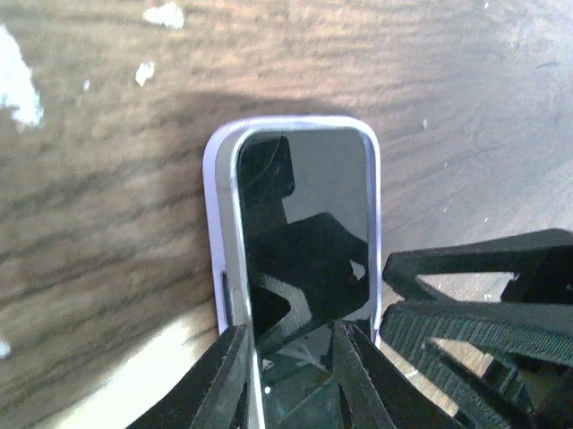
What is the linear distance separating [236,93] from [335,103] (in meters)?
0.046

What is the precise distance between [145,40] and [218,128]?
3.0 cm

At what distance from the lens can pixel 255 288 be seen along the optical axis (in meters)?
0.109

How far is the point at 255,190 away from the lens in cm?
10.3

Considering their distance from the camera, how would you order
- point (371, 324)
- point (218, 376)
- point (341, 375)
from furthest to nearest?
point (371, 324)
point (341, 375)
point (218, 376)

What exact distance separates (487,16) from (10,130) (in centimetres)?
26.4

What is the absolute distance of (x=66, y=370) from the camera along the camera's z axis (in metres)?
0.086

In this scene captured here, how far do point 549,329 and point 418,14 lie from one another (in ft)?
0.494

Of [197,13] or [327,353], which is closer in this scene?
[197,13]

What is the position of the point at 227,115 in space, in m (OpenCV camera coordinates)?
(-0.019, -0.031, 0.108)

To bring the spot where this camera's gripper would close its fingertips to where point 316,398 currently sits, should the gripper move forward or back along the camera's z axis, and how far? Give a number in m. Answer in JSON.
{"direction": "forward", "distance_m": 0.036}

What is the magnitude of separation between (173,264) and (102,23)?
0.064 meters

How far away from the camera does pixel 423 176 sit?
0.631 feet

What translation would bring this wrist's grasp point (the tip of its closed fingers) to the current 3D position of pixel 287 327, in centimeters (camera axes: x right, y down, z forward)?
(-0.1, 0.3, 2.4)

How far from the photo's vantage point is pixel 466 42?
0.682 feet

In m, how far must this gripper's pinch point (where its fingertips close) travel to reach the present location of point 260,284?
0.022

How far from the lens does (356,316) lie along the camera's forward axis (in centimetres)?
14.5

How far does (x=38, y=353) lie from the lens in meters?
0.082

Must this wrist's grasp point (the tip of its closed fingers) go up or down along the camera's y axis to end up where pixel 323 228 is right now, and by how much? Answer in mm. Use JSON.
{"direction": "up", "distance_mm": 31}

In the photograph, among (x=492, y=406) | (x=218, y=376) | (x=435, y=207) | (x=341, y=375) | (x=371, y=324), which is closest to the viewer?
(x=218, y=376)

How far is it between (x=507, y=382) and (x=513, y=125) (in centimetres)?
25.0

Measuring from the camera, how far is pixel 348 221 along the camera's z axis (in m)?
0.134

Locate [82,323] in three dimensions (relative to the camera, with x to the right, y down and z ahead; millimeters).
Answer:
(-52, 27, 88)

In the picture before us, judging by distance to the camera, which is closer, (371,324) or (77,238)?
(77,238)

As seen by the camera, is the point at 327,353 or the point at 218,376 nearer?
the point at 218,376

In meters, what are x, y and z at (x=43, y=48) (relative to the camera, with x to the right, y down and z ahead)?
(-0.054, -0.037, 0.076)

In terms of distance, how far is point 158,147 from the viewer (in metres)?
0.095
